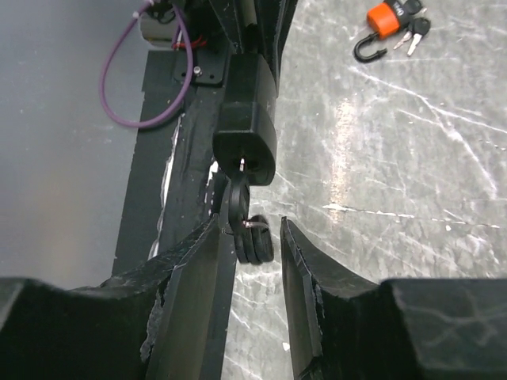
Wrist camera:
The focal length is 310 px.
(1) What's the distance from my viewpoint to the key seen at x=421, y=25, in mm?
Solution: 422
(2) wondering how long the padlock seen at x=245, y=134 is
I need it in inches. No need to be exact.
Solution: 2
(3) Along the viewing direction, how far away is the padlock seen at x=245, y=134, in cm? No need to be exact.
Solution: 13
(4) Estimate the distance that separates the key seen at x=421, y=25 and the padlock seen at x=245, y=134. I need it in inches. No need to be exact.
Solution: 17
